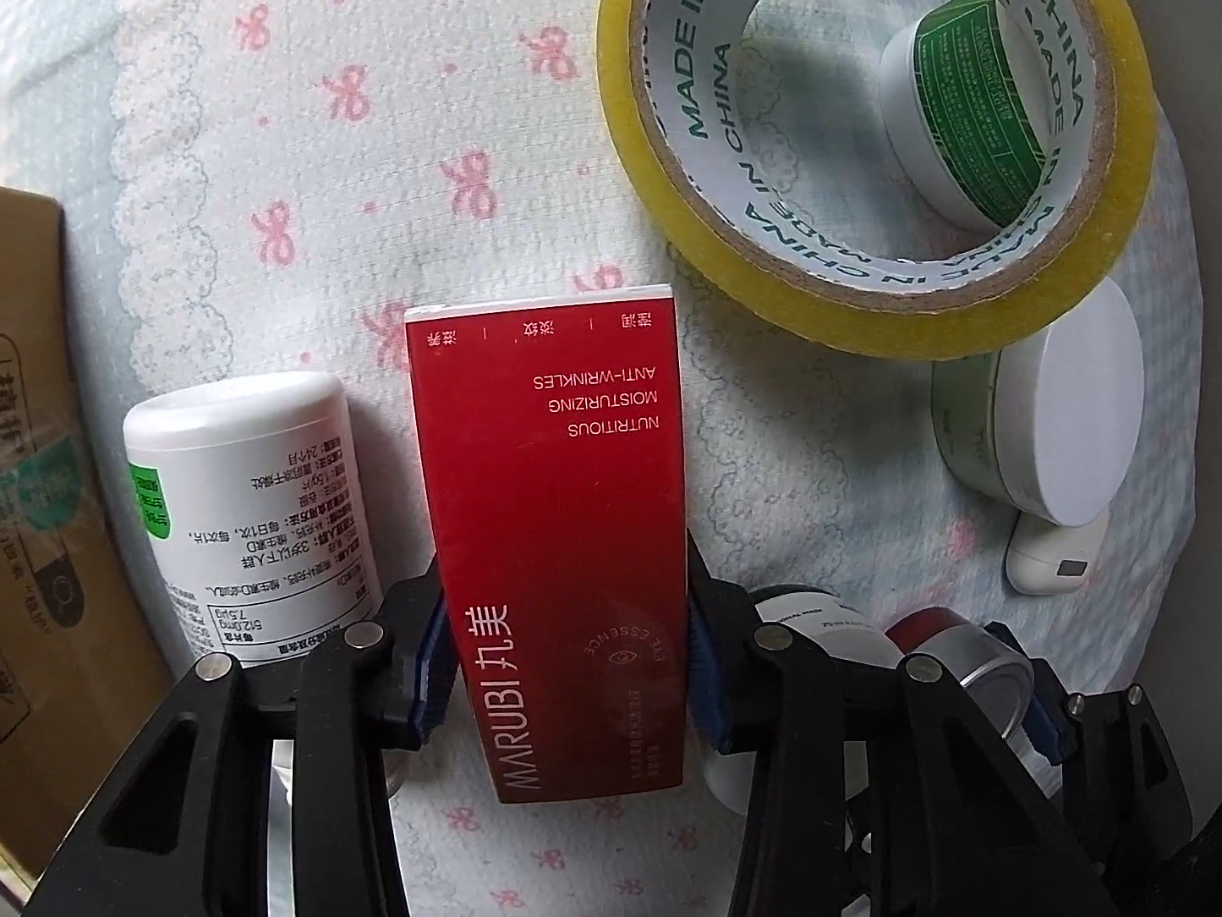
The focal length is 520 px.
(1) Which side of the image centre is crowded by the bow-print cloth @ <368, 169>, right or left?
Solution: Left
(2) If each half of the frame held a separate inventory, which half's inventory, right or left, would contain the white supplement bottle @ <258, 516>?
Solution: Left
